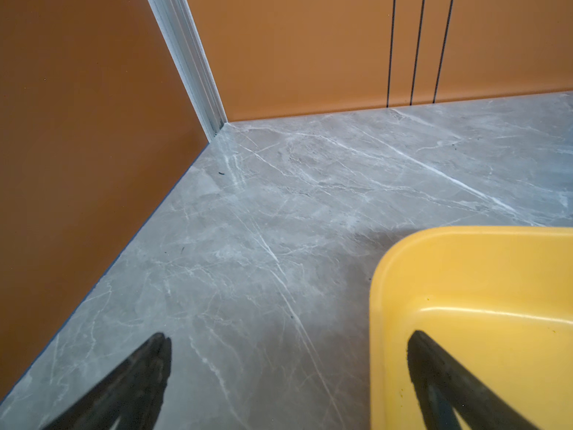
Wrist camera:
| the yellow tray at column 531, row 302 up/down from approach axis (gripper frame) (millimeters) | down by 32 |
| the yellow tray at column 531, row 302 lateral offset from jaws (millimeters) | right by 152 |
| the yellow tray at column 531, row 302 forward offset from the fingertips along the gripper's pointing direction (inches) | 2 |
